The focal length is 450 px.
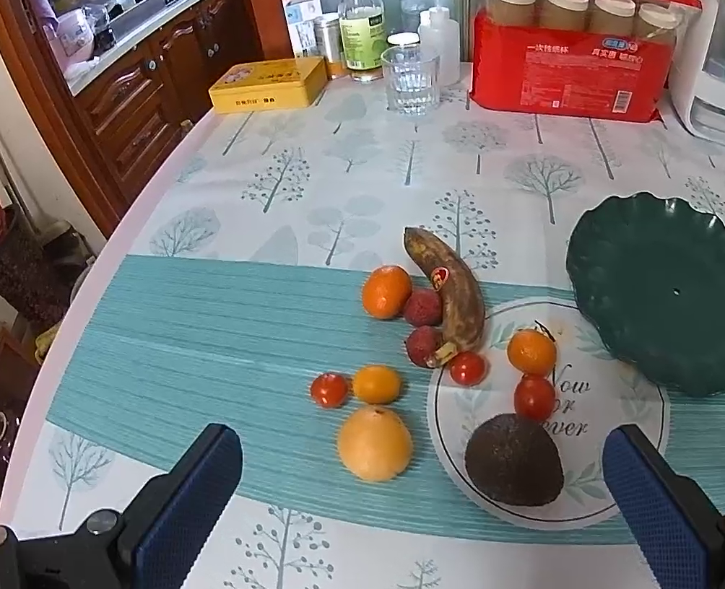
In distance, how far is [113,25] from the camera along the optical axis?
3.899 ft

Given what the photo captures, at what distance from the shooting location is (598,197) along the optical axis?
0.454m

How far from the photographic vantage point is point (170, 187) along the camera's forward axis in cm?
58.5

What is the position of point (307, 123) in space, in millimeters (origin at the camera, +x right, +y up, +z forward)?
(-87, 253, 625)

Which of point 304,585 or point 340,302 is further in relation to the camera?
point 340,302

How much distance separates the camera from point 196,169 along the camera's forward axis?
0.601 m

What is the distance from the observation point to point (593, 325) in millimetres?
332

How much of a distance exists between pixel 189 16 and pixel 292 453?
1.916 metres

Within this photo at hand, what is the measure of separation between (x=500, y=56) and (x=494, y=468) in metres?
0.497

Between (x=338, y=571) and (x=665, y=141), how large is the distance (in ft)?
2.191

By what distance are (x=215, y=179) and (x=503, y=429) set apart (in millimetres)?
489

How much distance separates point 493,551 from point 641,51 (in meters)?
0.602

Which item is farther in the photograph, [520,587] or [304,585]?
[304,585]

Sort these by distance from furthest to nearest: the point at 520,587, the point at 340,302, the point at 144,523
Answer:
the point at 340,302 → the point at 520,587 → the point at 144,523

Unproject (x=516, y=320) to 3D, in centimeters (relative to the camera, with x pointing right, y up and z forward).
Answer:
(13.6, -2.3, 37.5)

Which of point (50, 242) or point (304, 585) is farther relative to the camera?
point (50, 242)

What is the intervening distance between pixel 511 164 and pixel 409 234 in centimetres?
19.2

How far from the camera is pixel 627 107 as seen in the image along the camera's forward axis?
0.523m

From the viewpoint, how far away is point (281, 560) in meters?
0.283

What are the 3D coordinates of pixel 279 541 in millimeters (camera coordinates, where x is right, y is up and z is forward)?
(-67, -183, 292)

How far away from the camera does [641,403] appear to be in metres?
0.306

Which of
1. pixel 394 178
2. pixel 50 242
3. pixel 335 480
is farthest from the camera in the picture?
pixel 50 242

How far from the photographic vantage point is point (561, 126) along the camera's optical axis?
54.8 centimetres
